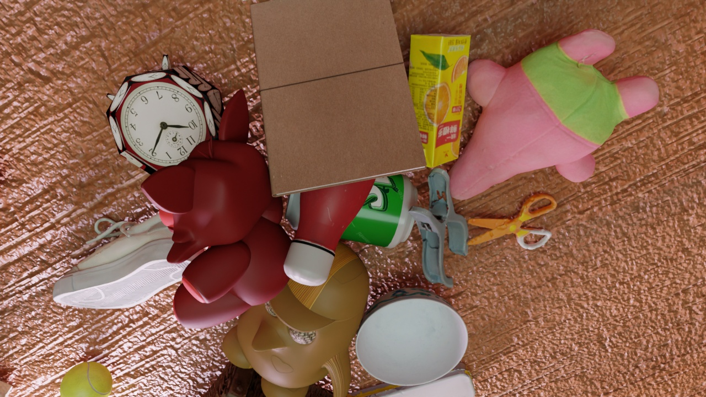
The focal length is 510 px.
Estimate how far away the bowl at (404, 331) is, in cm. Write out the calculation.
Endpoints: (355, 338), (468, 338)
Actual size ~ 15.0 cm
Size in pixels = 468 - 355 = 113 px
Depth = focal length * actual size / size in pixels = 510 * 15.0 / 113 = 67.7 cm
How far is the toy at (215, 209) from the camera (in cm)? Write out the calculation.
Endpoints: (225, 106), (275, 296)
Actual size ~ 19.1 cm
Size in pixels = sqrt((275 - 225)**2 + (296 - 106)**2) = 196 px
Depth = focal length * actual size / size in pixels = 510 * 19.1 / 196 = 49.7 cm
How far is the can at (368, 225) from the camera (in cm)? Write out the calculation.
Endpoints: (288, 198), (414, 222)
Actual size ~ 14.8 cm
Size in pixels = sqrt((414 - 288)**2 + (222 - 198)**2) = 128 px
Depth = focal length * actual size / size in pixels = 510 * 14.8 / 128 = 59.0 cm
